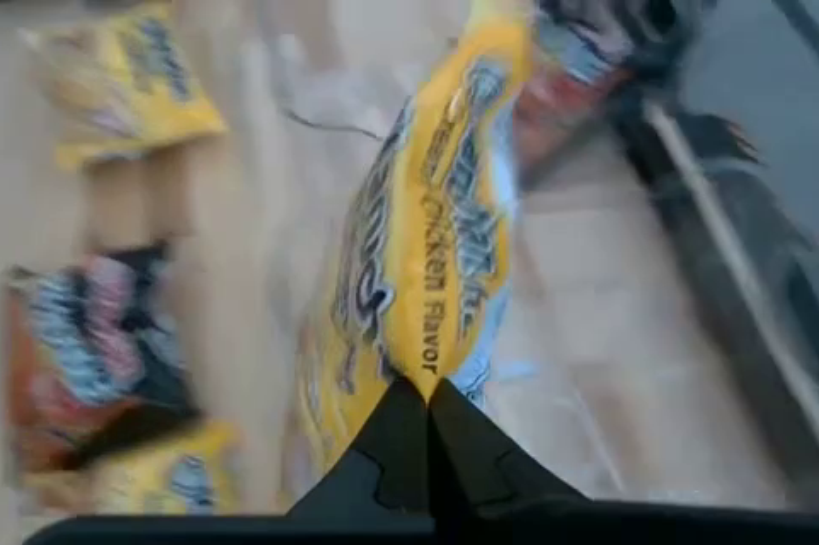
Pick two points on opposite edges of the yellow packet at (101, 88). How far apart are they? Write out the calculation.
True size ≈ 10.2 cm
Edges: (52, 101), (187, 66)
Apparent size = √((187 - 52)² + (101 - 66)²) = 139 px
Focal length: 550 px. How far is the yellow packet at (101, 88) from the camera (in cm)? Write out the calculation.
Depth = focal length × true size / apparent size = 550 × 10.2 / 139 = 40.4 cm
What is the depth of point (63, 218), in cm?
40.1
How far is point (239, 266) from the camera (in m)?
0.381
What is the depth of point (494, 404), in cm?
33.5
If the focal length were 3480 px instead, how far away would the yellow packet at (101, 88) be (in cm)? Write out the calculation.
Depth = focal length × true size / apparent size = 3480 × 10.2 / 139 = 255.4 cm
